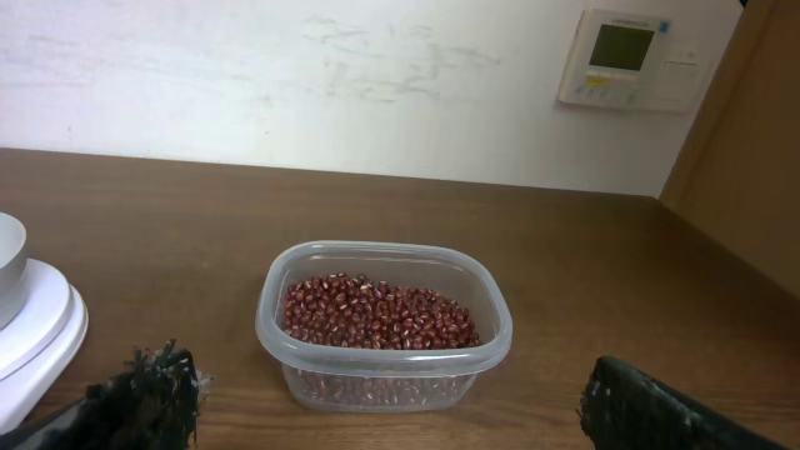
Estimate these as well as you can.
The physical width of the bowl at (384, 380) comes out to 6.1 inches.
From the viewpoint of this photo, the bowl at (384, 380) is 9.5 inches away.
